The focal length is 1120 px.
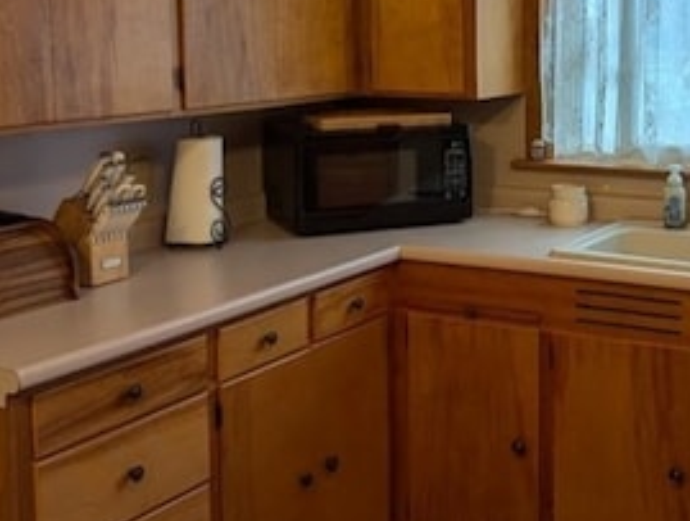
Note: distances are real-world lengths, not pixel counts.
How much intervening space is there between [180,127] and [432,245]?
84cm

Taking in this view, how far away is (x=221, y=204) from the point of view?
124 inches

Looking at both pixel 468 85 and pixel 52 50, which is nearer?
pixel 52 50

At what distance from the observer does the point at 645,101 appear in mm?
3190

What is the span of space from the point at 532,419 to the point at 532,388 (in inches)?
3.3

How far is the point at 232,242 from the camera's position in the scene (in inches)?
126

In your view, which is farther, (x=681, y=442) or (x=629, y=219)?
(x=629, y=219)

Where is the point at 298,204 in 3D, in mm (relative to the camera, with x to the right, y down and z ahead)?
(-125, -162, 3207)

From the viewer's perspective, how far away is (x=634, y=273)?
8.82 ft

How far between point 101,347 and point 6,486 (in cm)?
29

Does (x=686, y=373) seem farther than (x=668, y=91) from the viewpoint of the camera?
No

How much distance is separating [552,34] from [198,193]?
1.15 m

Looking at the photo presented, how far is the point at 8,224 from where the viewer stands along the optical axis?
2.60 m

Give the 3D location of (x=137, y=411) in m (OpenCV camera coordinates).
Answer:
(-0.41, 0.30, 2.40)

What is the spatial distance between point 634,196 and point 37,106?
66.8 inches

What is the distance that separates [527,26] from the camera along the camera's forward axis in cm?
337

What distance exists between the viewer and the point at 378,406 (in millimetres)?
3097

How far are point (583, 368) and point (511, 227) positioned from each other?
23.6 inches

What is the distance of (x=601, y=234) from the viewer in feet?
10.1

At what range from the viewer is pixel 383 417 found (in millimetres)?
3124

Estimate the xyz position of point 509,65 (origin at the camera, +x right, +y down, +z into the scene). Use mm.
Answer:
(498, -594, 3351)
